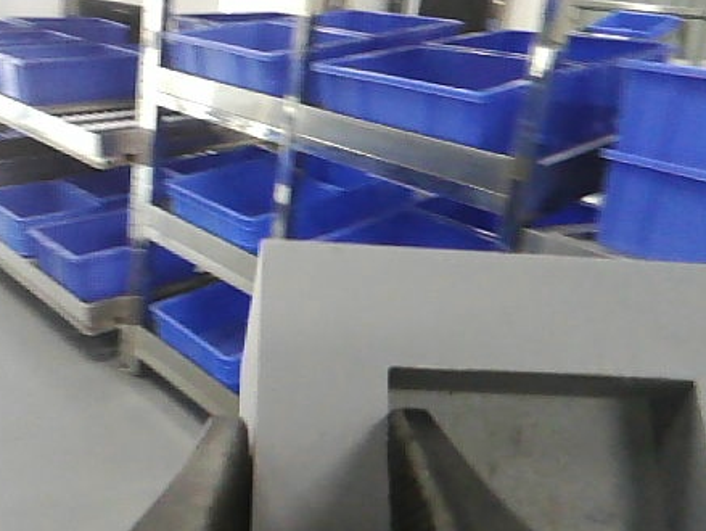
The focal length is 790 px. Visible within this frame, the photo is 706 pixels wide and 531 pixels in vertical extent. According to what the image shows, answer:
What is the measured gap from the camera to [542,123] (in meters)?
1.432

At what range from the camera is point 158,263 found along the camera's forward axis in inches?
98.42

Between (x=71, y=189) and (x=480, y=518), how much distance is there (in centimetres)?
320.1

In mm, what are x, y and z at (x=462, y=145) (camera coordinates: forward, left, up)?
(1464, -200, 219)

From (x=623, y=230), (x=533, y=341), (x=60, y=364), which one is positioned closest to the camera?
(x=533, y=341)

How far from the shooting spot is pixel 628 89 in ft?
4.654

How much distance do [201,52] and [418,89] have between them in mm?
855

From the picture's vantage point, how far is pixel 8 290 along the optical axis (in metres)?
3.050

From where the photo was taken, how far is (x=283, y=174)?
190.7 centimetres

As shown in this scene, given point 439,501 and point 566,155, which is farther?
point 566,155

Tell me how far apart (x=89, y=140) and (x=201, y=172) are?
0.395 m

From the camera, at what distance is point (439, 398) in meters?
0.140

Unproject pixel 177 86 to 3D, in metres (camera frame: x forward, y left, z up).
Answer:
(2.228, 0.493, 0.506)

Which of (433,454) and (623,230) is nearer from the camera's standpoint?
(433,454)

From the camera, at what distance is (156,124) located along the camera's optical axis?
2.372 meters

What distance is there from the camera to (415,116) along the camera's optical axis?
1.528 metres

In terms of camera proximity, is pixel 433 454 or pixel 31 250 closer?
pixel 433 454

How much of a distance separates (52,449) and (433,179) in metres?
1.278

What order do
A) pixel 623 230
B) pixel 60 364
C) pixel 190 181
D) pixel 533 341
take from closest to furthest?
pixel 533 341
pixel 623 230
pixel 190 181
pixel 60 364

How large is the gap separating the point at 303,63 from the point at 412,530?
1.801 meters

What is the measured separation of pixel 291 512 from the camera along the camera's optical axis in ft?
0.397

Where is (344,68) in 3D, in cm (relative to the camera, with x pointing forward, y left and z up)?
(177.0, 1.7, 43.8)

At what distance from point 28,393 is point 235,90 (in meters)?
1.111
